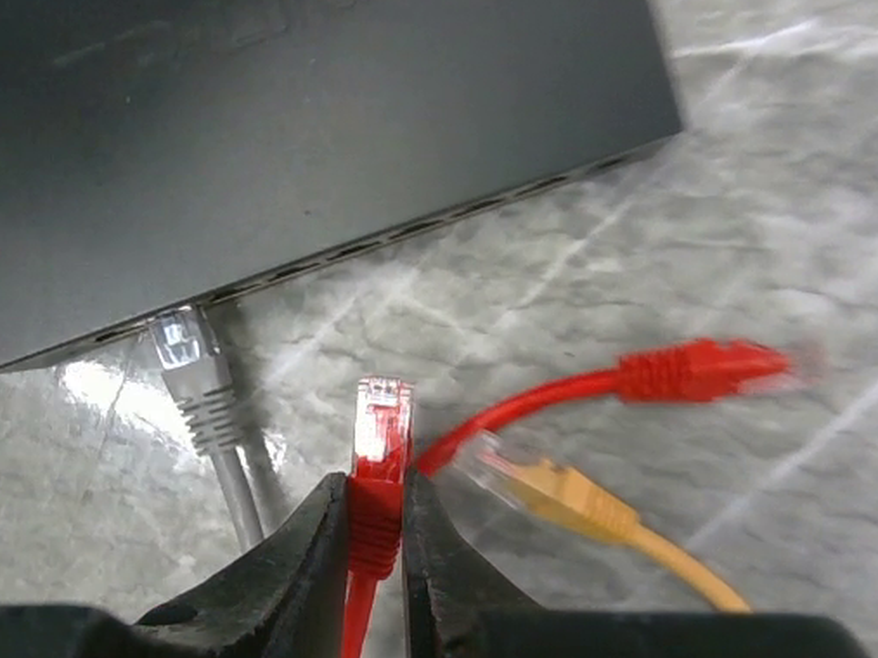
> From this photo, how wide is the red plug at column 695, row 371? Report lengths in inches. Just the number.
0.5
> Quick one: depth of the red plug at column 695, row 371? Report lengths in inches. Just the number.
6.0
